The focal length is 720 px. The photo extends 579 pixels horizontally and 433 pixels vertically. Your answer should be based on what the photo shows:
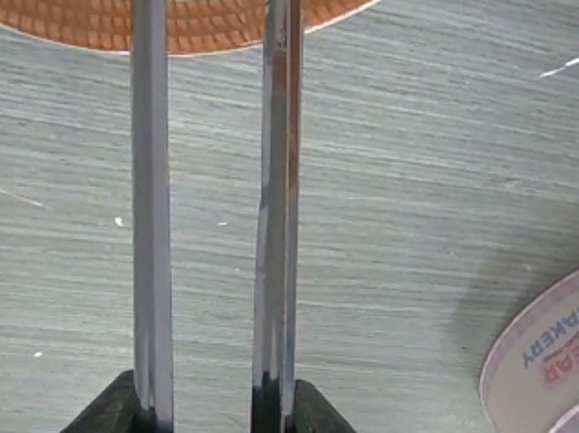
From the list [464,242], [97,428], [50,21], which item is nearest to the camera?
[97,428]

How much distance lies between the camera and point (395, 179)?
0.263m

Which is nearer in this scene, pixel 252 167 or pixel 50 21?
pixel 50 21

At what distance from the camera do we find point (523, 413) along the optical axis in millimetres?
296

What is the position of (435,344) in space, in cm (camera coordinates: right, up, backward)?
(6.3, -5.6, -31.6)

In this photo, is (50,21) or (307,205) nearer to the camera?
(50,21)

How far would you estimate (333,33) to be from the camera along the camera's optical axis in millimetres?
227

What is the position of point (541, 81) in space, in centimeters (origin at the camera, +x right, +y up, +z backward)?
(8.2, 4.4, -25.2)

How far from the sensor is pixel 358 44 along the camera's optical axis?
0.760 ft

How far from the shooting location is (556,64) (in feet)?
0.817

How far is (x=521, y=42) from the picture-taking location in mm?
242

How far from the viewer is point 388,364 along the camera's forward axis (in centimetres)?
31.9

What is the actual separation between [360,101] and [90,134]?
0.088 meters

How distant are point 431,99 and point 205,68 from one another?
0.076 m

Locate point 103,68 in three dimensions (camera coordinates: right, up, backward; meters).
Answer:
(-0.057, 0.044, -0.219)

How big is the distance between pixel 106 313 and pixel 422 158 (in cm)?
13.1

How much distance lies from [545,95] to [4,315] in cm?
20.9

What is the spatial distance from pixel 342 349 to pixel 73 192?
13.4 cm

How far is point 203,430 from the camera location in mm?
323

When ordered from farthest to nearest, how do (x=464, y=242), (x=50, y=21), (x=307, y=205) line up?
1. (x=464, y=242)
2. (x=307, y=205)
3. (x=50, y=21)

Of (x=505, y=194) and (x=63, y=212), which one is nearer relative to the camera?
(x=63, y=212)

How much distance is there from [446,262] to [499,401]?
0.241 feet

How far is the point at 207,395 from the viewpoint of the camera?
1.016 ft
